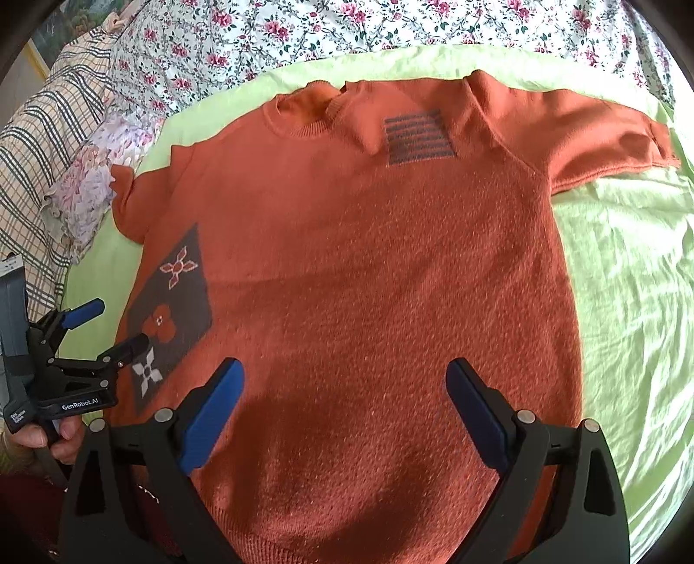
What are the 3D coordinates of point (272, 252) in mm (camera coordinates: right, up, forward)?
(-62, 29, 219)

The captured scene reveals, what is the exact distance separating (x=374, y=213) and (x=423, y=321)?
0.096 meters

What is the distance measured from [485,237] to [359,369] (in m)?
0.122

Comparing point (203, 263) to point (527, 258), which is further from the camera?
point (203, 263)

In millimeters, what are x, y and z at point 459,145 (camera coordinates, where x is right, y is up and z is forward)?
(108, 133, 211)

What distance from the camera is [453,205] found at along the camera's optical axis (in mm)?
185

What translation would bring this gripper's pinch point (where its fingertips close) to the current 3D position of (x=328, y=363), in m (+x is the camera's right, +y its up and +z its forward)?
(-0.011, -0.010, 0.030)

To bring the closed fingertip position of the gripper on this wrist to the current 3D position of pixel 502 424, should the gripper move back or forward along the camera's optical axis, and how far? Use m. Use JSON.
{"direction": "back", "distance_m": 0.066}

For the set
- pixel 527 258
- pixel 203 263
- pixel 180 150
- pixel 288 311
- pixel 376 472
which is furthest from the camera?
pixel 180 150

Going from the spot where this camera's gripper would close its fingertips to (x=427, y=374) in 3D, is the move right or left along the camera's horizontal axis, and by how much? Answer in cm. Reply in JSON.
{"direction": "right", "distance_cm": 4.5}

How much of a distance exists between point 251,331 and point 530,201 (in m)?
0.234

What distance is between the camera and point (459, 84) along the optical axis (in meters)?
0.222

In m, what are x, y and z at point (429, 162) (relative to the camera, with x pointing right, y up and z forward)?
(0.075, 0.111, 0.214)

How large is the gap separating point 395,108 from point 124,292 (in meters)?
0.440

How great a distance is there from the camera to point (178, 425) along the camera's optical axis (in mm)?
62

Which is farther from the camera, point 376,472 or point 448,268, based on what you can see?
point 448,268

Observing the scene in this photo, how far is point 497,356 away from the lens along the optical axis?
0.427 ft

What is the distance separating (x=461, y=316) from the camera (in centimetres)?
14.9

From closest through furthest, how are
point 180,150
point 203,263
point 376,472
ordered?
point 376,472
point 203,263
point 180,150

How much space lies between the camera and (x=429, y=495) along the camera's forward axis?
0.102 m

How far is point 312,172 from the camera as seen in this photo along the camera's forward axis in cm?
25.4

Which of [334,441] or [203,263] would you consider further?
[203,263]

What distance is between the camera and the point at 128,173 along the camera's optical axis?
1.367 feet

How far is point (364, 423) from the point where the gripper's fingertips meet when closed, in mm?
41

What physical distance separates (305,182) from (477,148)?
16.9 centimetres

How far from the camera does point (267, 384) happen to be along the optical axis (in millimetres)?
164

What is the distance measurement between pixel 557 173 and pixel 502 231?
101 millimetres
